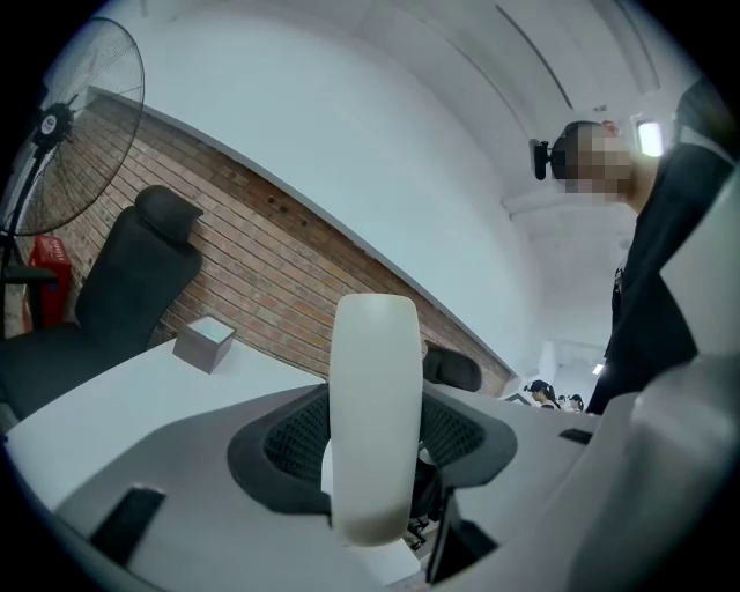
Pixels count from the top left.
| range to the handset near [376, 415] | 3.6 inches |
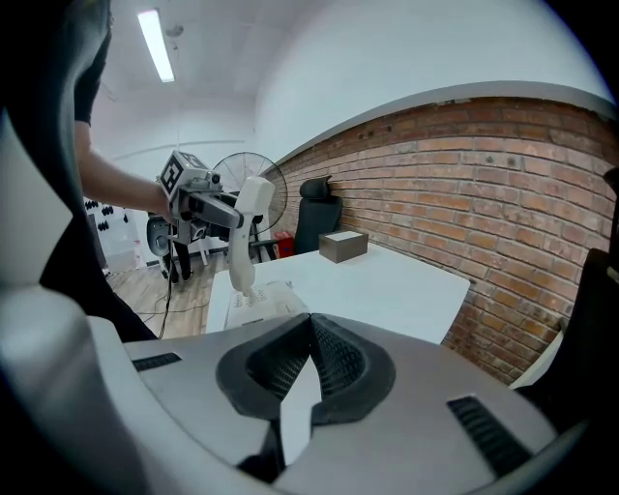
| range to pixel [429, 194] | 20.3 inches |
